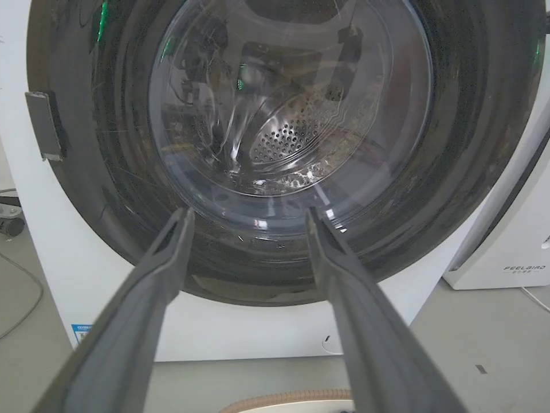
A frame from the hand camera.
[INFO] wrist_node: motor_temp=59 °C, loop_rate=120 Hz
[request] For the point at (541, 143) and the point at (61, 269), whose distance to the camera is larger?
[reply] point at (541, 143)
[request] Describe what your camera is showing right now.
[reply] Two grey gripper fingers point toward the round, dark-rimmed glass door of a white front-loading washing machine, with its metal drum visible inside and a grey floor below.
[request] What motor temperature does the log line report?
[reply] The log line reports a motor temperature of 59 °C.
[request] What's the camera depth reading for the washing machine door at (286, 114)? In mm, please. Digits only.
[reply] 343
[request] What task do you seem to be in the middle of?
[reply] I seem to be working at a front-loading washing machine, perhaps about to open its door or load laundry.
